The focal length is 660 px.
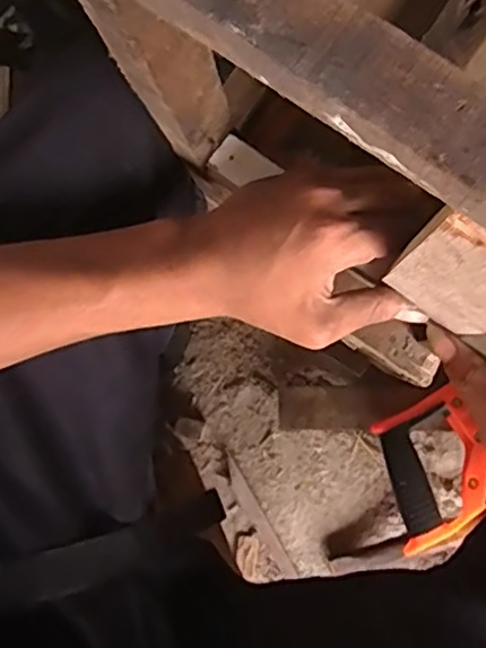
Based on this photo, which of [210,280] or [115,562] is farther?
[115,562]

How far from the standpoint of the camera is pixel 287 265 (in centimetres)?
31.6

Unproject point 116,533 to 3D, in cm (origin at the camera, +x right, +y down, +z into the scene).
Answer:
(-7.0, 11.6, 41.2)

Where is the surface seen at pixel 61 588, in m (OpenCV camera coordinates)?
(-0.094, 0.137, 0.393)

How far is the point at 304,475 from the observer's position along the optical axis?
2.409 ft

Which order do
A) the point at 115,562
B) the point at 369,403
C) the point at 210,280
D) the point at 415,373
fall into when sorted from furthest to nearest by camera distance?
the point at 369,403 > the point at 415,373 > the point at 115,562 > the point at 210,280

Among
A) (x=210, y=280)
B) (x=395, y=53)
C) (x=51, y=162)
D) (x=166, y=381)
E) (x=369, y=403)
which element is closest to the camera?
(x=395, y=53)

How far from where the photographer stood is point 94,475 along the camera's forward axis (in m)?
0.410

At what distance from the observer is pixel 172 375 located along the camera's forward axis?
75.5cm

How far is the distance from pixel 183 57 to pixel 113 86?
12.4cm

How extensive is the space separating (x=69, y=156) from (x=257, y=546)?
0.492 m

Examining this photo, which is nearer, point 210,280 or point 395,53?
point 395,53

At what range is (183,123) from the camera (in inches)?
12.07

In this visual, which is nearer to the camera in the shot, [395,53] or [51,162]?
[395,53]

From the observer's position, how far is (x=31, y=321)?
332 mm

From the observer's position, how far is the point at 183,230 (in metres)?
0.350

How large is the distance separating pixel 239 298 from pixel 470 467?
40.7 centimetres

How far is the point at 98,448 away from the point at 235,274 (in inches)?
5.80

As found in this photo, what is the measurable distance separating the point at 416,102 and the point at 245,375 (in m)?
0.602

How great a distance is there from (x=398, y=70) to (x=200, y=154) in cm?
21.2

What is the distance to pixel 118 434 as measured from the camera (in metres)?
0.415

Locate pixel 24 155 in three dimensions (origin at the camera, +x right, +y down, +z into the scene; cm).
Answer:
(-12.0, -9.4, 37.1)

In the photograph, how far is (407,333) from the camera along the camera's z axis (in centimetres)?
48.3
